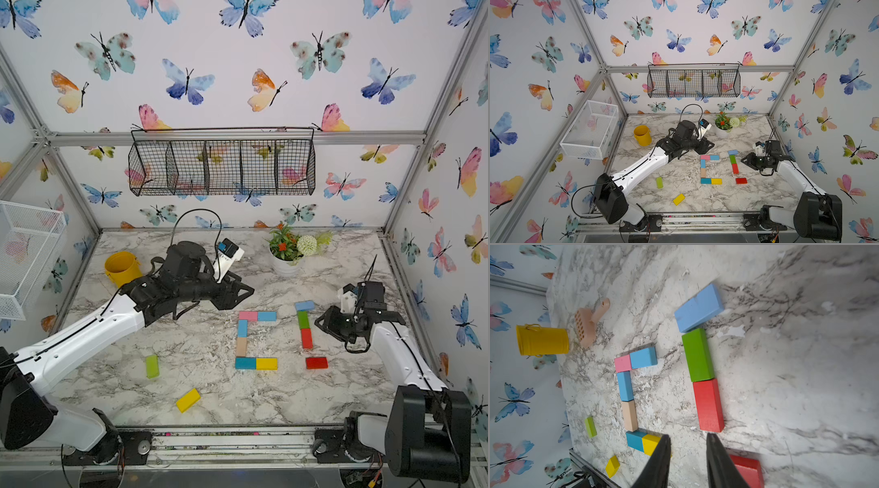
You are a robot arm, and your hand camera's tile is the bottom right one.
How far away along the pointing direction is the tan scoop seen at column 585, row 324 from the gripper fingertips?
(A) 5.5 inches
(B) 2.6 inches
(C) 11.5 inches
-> (C)
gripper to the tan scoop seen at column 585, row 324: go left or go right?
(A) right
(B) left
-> (B)
